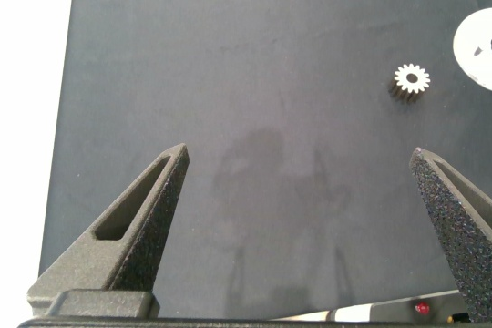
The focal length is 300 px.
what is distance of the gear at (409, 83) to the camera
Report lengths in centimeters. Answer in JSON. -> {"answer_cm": 35.9}
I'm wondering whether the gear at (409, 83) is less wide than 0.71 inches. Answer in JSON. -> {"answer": false}
